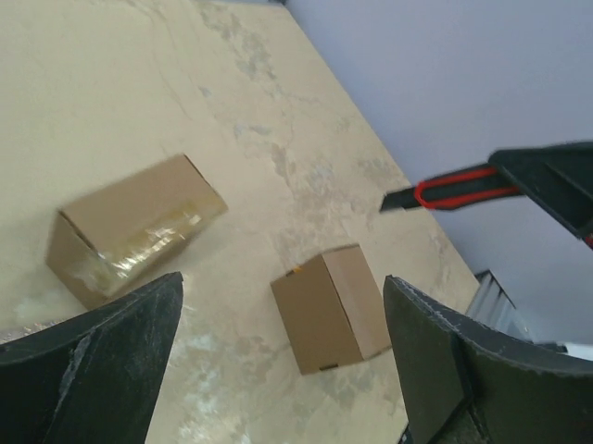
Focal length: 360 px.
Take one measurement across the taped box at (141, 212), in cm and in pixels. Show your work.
Physical span ≈ 14.4 cm
Edges: (61, 279), (195, 167)
Span in the image = √((195 − 61)² + (279 − 167)²) = 175 px
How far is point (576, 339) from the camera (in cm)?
69.2
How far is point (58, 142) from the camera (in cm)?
35.8
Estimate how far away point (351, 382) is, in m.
0.44
